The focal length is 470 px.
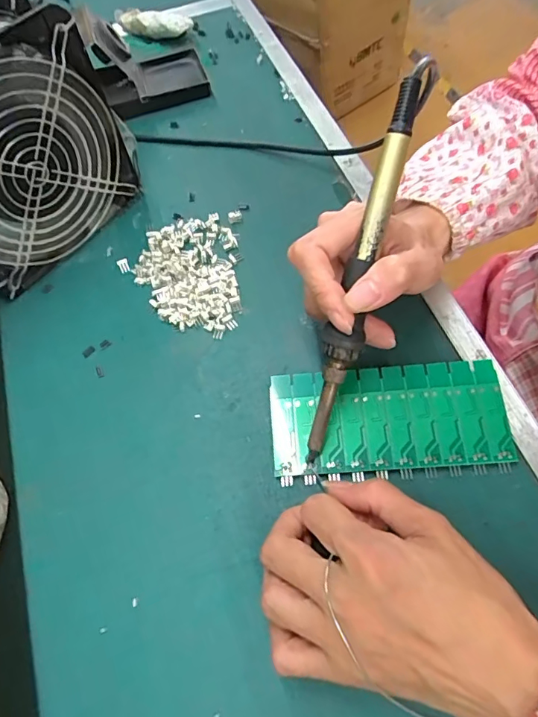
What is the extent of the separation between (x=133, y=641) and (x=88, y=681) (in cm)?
2.7

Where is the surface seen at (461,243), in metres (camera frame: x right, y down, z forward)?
(0.129, -0.077, 0.315)

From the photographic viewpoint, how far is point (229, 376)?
0.319 m

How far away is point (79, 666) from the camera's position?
24.4 centimetres

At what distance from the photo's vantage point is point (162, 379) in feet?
1.063

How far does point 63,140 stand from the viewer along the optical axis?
32.7 centimetres

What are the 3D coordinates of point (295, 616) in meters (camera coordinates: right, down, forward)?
(0.012, 0.118, 0.215)

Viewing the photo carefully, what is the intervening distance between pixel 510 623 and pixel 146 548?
187mm

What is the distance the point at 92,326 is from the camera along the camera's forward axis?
13.70 inches

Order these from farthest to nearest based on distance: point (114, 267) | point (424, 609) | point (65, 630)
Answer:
point (114, 267) > point (65, 630) > point (424, 609)

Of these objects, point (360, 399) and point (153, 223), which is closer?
point (360, 399)

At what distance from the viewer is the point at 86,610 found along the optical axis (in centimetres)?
25.6

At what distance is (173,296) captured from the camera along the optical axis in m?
0.346

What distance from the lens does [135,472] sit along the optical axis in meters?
0.293

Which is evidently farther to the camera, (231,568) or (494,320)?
(494,320)

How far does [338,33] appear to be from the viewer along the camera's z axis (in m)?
1.365

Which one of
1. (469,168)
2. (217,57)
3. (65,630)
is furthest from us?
(217,57)

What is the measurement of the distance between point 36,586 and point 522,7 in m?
2.526

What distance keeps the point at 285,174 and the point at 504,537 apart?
326 millimetres

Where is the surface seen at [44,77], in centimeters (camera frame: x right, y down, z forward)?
(-14.1, -17.6, 29.5)

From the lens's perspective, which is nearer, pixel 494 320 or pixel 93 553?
pixel 93 553

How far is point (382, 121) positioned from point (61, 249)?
5.511 ft

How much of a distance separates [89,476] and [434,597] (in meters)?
0.206
